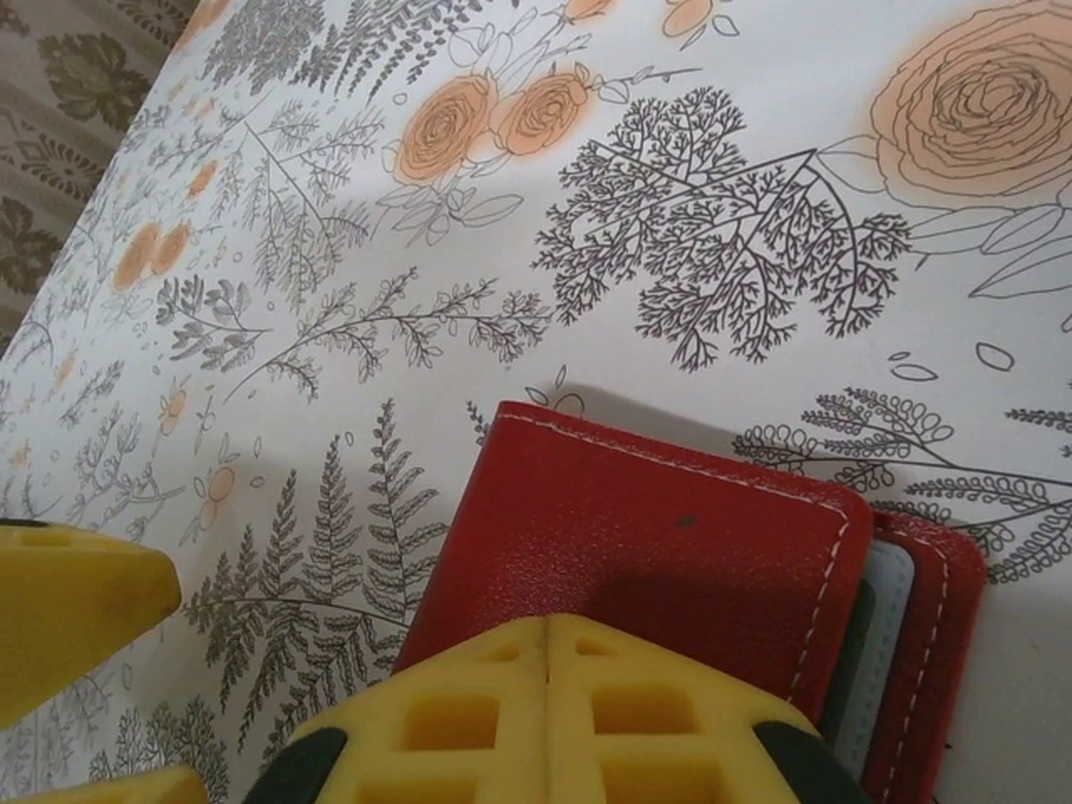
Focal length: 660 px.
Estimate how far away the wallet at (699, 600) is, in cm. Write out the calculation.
True size ~ 7.2 cm
Opposite edges: (449, 532), (960, 671)
Apparent size = sqrt((960 - 449)**2 + (671 - 532)**2) = 530 px
Depth = focal length * true size / apparent size = 660 * 7.2 / 530 = 9.0 cm
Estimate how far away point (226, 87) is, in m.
0.269
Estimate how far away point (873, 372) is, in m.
0.089
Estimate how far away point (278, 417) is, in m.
0.165
